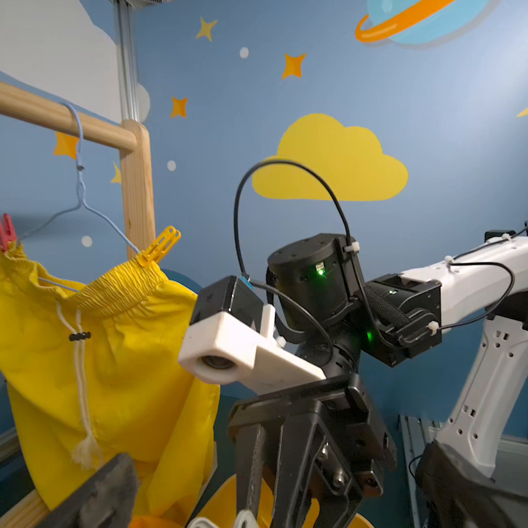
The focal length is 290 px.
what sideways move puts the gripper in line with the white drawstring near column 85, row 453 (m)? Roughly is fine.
I'd say 0.26 meters to the left.
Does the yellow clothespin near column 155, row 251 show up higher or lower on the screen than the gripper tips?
The yellow clothespin near column 155, row 251 is higher in the picture.
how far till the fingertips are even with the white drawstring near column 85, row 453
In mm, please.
192 millimeters or so.
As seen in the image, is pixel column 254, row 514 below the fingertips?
Yes.
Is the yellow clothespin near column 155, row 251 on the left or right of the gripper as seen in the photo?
Left, judging by the image.
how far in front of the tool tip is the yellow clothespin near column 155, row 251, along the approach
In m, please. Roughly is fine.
Looks like 0.26 meters.
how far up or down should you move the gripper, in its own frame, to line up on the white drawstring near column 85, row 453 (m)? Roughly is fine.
It's 0.27 meters down.
